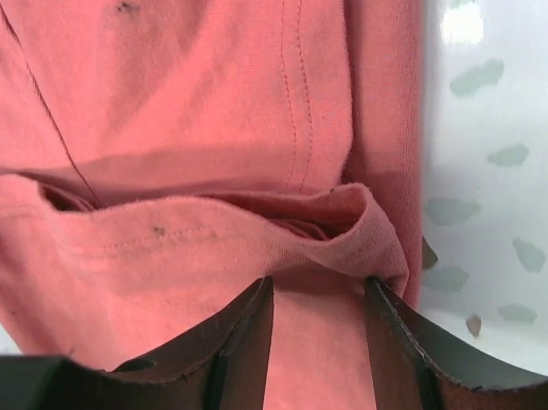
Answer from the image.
The cloth located at [190, 137] sits 7.2 cm from the gripper's fingertips.
